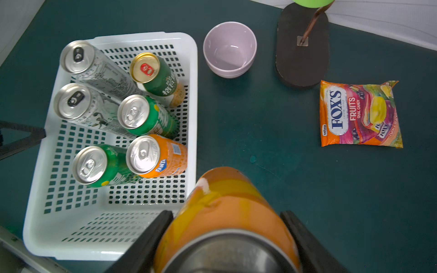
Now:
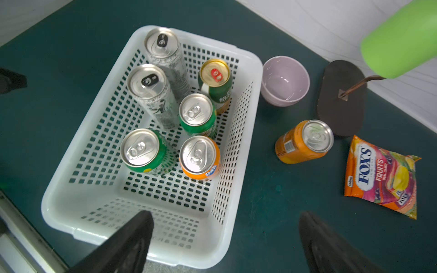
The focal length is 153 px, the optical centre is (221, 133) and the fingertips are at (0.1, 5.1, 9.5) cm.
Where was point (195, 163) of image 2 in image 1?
[144, 163]
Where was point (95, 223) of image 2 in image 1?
[75, 242]
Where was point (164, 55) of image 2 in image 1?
[84, 69]
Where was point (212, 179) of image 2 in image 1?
[185, 170]
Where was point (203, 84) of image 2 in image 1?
[137, 84]
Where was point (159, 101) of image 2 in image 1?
[92, 115]
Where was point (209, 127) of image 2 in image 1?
[155, 124]
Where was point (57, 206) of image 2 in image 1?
[38, 236]
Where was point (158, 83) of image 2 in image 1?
[84, 99]
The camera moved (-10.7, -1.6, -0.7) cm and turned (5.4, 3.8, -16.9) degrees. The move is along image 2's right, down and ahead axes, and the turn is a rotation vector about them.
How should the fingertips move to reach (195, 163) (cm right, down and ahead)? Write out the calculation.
In image 1: (144, 163)
Lens distortion: small
Without the rotation = (144, 163) rotated by (-5.4, -3.8, 16.9) degrees = (122, 153)
Shift in x = 122 - 195 = -73 px
Pixels from centre = 122 - 221 = -99 px
Depth = (focal length * move right - pixels from centre * move ahead) / shift = (153 * (-10.7) - (-99) * (-0.7)) / (-73) = (-1637.1 - 69.3) / (-73) = -1706.4 / (-73) = 23.4 cm
Right of the camera ≈ -4.0 cm
Down from the camera ≈ 4.2 cm
Offset = (right, down, depth) - fingertips = (-4.0, 4.2, 23.4) - (0.1, 5.1, 9.5) = (-4.1, -0.9, 13.9) cm
Between the fingers? no
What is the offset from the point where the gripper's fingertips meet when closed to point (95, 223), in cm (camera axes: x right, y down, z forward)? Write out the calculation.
In image 1: (75, 242)
Lens distortion: small
Without the rotation = (75, 242) rotated by (-5.4, -3.8, 16.9) degrees = (11, 218)
Shift in x = 11 - 95 = -84 px
Pixels from centre = 11 - 221 = -210 px
Depth = (focal length * move right - pixels from centre * move ahead) / shift = (153 * (-10.7) - (-210) * (-0.7)) / (-84) = (-1637.1 - 147) / (-84) = -1784.1 / (-84) = 21.2 cm
Right of the camera ≈ -17.5 cm
Down from the camera ≈ 11.6 cm
Offset = (right, down, depth) - fingertips = (-17.5, 11.6, 21.2) - (0.1, 5.1, 9.5) = (-17.6, 6.5, 11.7) cm
Between the fingers? no
